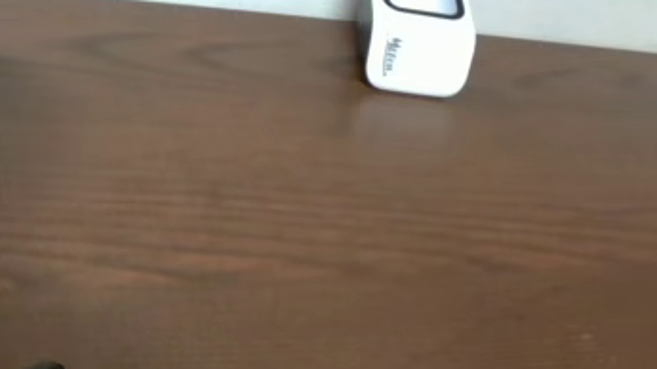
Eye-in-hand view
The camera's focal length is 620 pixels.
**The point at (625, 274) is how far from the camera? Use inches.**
15.0 in

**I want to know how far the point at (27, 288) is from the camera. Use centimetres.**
29.5 cm

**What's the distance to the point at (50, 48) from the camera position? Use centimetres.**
47.0 cm

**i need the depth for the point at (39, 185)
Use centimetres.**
35.1 cm

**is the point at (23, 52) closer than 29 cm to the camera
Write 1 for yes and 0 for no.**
0

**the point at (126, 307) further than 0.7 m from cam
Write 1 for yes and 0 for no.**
0

